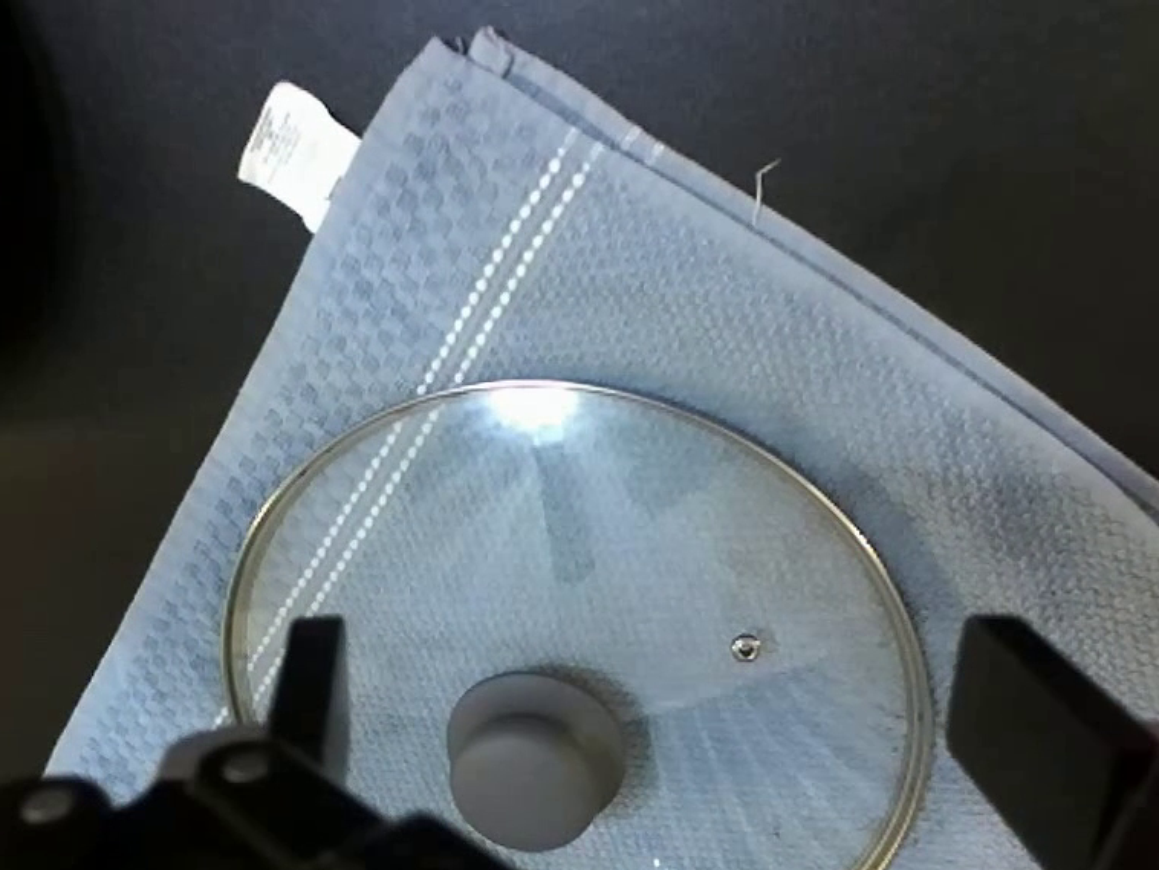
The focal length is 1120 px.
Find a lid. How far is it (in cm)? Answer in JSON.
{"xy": [639, 675], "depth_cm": 41.2}
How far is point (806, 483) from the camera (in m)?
0.36
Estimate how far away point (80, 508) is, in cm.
45.3
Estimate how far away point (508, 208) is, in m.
0.35
